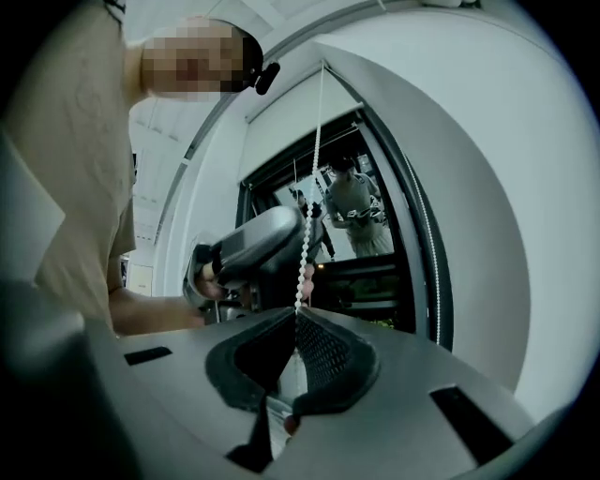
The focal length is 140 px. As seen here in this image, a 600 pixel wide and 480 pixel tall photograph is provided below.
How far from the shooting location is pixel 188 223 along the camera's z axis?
52.2 centimetres

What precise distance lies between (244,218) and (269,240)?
2.321 feet

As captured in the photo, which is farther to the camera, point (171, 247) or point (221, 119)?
point (171, 247)

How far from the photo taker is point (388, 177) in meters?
0.35

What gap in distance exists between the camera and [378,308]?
0.58m

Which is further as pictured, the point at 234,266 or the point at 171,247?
the point at 171,247

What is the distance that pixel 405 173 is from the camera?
29.6cm

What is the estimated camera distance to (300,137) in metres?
0.56

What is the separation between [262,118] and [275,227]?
1207 millimetres

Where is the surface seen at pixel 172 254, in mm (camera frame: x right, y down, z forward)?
(-1144, 149, 1067)

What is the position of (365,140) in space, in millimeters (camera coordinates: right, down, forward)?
(243, -348, 413)

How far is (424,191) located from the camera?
25.8 cm

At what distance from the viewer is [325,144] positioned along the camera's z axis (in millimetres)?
534

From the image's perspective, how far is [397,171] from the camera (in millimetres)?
325

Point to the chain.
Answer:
(303, 269)

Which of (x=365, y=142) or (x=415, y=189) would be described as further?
(x=365, y=142)

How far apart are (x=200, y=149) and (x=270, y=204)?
1.19 metres

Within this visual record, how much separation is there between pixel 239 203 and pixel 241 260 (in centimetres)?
74.9
